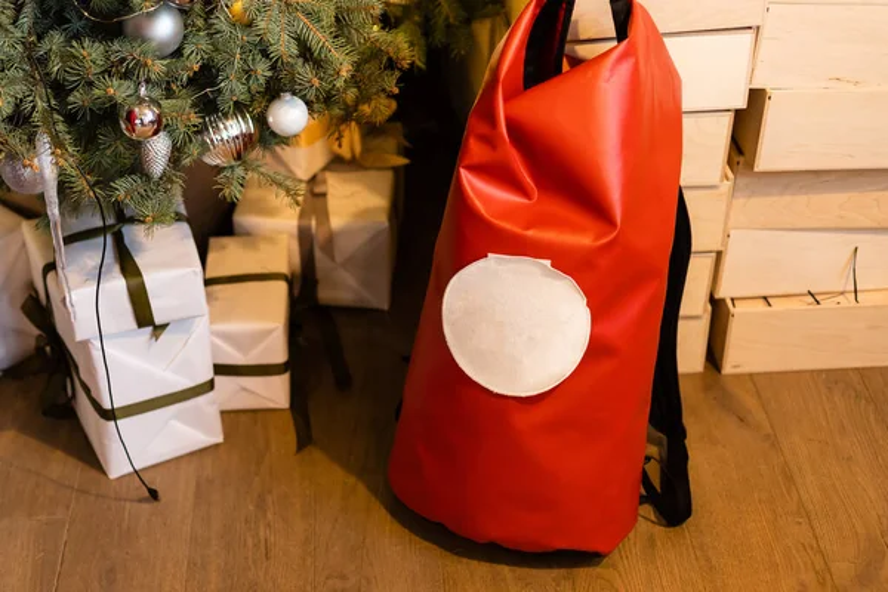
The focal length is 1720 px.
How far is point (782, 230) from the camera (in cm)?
222.5
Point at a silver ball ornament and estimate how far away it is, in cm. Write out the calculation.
Pixel: (228, 138)
Edges: (203, 160), (250, 117)
Span in the image = sqrt((250 - 203)^2 + (160 - 117)^2) = 64 px
Actual span: about 7.4 cm
Distance = focal length * actual span / span in the image = 1720 * 7.4 / 64 = 198.9 cm
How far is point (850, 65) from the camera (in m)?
2.066
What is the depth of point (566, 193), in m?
1.870
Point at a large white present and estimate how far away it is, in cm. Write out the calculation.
Pixel: (138, 379)
Edges: (22, 225), (194, 450)
Span in the image = sqrt((194 - 22)^2 + (450 - 225)^2) = 283 px
Actual span: about 34.9 cm
Distance = focal length * actual span / span in the image = 1720 * 34.9 / 283 = 212.1 cm
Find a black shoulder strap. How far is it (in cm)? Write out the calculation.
Pixel: (669, 389)
Edges: (666, 523), (678, 191)
Span in the image = sqrt((678 - 666)^2 + (523 - 191)^2) = 332 px
Actual span: about 40.5 cm
Distance = focal length * actual span / span in the image = 1720 * 40.5 / 332 = 209.8 cm
